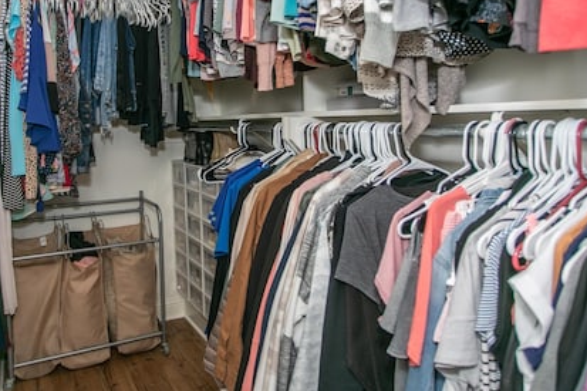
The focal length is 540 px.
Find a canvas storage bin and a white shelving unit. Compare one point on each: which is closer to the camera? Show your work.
Canvas storage bin: at (37, 304), depth ≈ 257.6 cm
White shelving unit: at (194, 240), depth ≈ 294.0 cm
Compare the depths: 257.6 < 294.0
Closer: canvas storage bin
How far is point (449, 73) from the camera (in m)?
1.497
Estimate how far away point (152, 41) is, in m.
2.671
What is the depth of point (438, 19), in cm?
136.9
